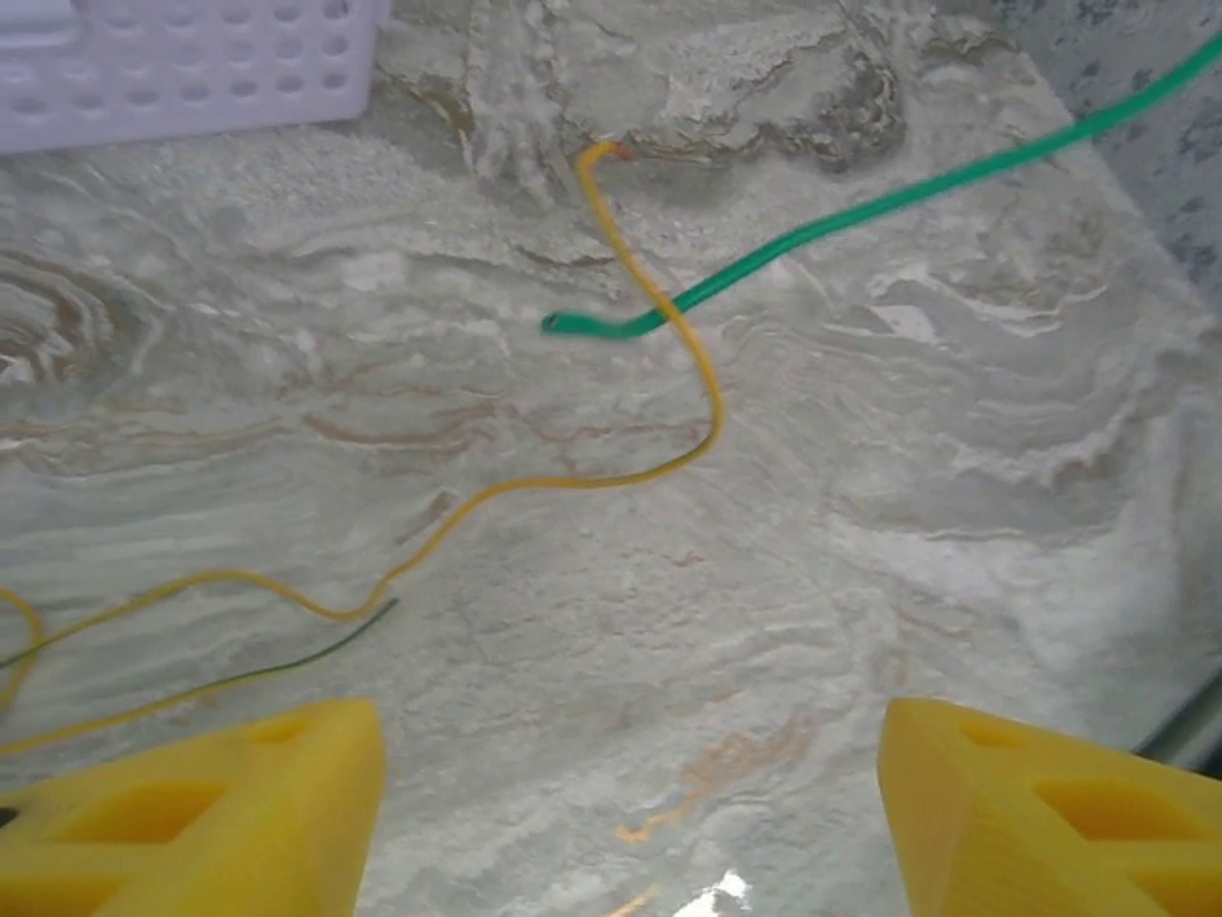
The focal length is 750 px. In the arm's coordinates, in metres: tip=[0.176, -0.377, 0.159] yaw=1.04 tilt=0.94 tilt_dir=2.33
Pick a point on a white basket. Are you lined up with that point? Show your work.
White basket: pixel (96, 71)
Spot straight below the gripper: (456, 779)
Offset right in the picture ≈ -0.129 m
Offset up in the picture ≈ 0.184 m
Picture right, in the arm's axes = (cos(yaw), sin(yaw)) = (cos(1.04), sin(1.04)) = (0.506, 0.862)
Picture up, in the arm's axes = (-sin(yaw), cos(yaw)) = (-0.862, 0.506)
Move = offset right · picture right + offset up · picture up = -0.129 · (0.506, 0.862) + 0.184 · (-0.862, 0.506) = (-0.224, -0.018) m
Target = tip + move = (0.176, -0.377) + (-0.224, -0.018) = (-0.048, -0.395) m
Length of the move = √((-0.224)² + (-0.018)²) = 0.225 m
Lined up (within 0.02 m)? 0.225 ≥ 0.02, so no
